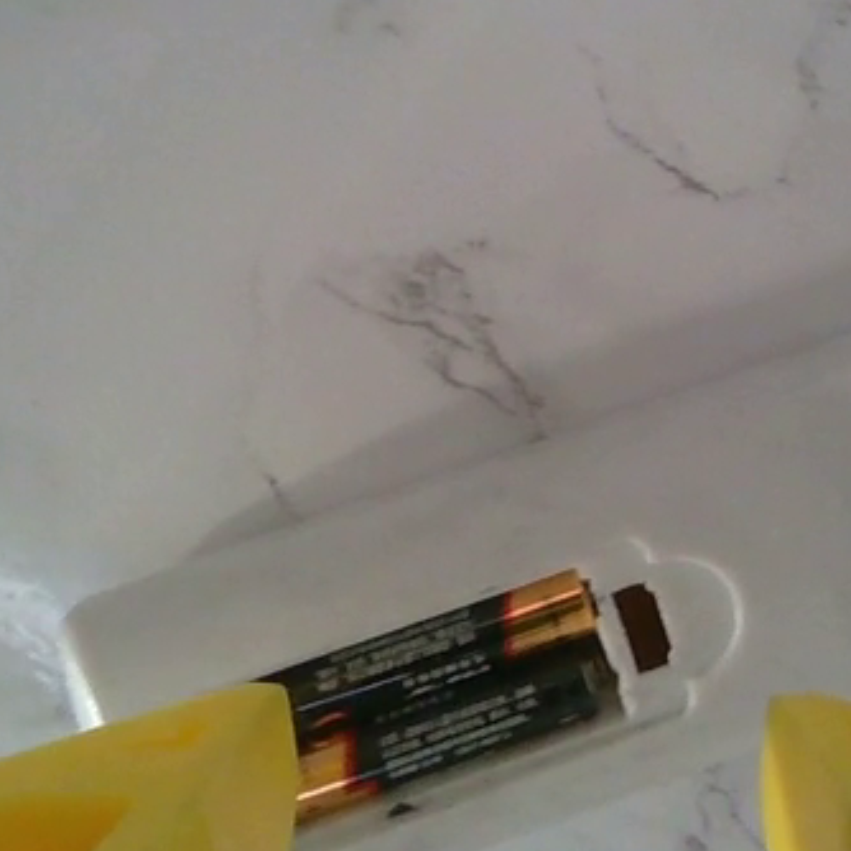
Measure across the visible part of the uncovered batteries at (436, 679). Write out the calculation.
Real span ≈ 2.0 cm
Endpoints: (416, 622), (466, 764)
Span in pixels = √((466 − 416)² + (764 − 622)²) = 151 px
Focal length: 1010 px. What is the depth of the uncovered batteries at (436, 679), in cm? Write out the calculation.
Depth = focal length × real span / span in pixels = 1010 × 2.0 / 151 = 13.4 cm
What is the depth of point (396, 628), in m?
0.13
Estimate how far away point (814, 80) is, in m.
0.14
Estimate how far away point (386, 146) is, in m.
0.14
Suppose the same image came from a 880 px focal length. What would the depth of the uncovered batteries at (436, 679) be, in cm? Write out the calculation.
Depth = focal length × real span / span in pixels = 880 × 2.0 / 151 = 11.7 cm
